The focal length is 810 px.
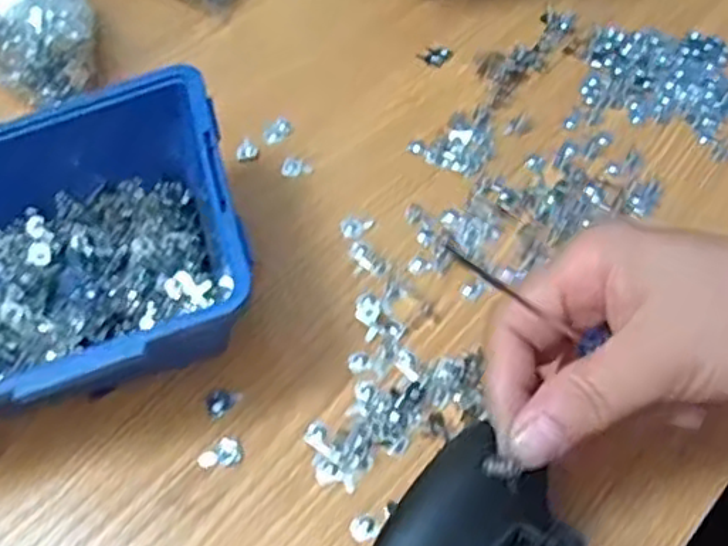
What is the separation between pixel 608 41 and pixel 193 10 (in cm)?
23.0

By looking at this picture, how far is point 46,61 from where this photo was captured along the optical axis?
397 mm

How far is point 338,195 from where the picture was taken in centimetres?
38.7

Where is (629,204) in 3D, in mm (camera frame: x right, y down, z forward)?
(126, -32, 376)

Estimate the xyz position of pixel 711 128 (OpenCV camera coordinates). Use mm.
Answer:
(179, -74, 400)

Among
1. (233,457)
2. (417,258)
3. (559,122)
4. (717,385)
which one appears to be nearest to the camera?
(717,385)

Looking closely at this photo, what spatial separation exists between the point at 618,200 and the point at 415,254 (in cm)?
10.1

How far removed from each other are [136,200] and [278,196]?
0.063 metres

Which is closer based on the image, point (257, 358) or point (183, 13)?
point (257, 358)

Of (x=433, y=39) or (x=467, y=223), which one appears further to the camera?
(x=433, y=39)

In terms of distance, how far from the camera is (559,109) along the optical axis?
41.0 centimetres

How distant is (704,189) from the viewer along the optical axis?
381 millimetres

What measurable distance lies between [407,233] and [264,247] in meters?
0.065

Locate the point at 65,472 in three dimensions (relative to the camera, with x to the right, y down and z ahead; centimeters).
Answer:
(-11.1, 7.4, 32.7)

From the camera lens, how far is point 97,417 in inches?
13.27

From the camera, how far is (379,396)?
0.332 m

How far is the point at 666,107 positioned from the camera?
408 mm

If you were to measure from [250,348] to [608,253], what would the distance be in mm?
162

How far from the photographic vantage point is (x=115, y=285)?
0.348 m

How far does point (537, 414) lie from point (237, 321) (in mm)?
149

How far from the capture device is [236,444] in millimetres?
327

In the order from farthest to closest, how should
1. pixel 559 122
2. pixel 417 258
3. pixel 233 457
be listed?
pixel 559 122 > pixel 417 258 > pixel 233 457
